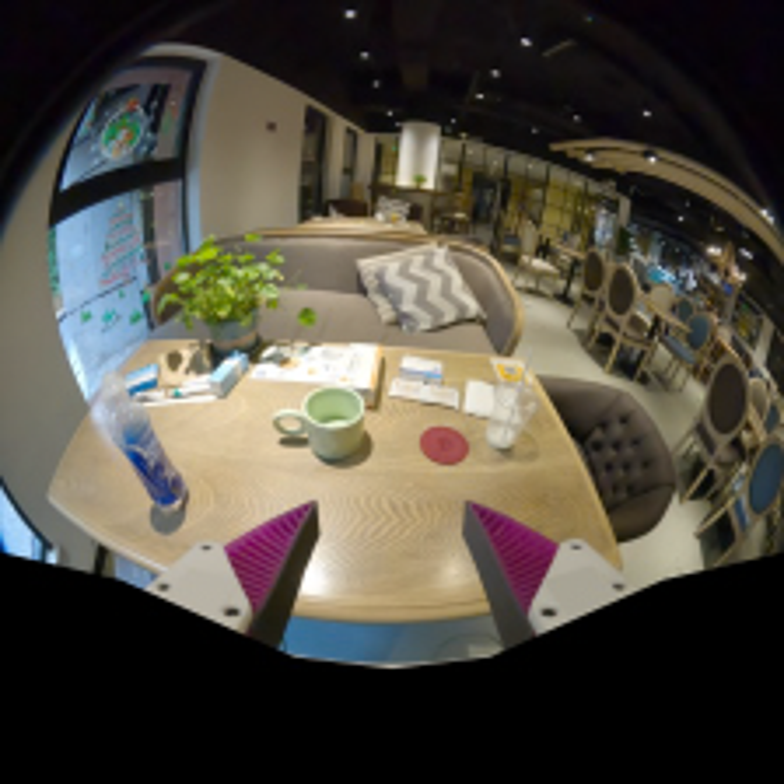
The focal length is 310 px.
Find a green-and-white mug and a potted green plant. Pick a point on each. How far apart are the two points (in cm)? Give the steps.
Green-and-white mug: at (327, 414), depth ≈ 54.2 cm
Potted green plant: at (222, 288), depth ≈ 55.9 cm
Gap in the image plane ≈ 36.3 cm
Depth gap = 55.9 − 54.2 = 1.7 cm
Total distance = √(gap in the image plane² + depth gap²) = √(36.3² + 1.7²) = 36.3 cm
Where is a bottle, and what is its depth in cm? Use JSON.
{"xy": [166, 477], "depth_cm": 33.9}
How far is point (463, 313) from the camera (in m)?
1.374
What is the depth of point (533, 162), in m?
4.353
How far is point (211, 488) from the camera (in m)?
0.412
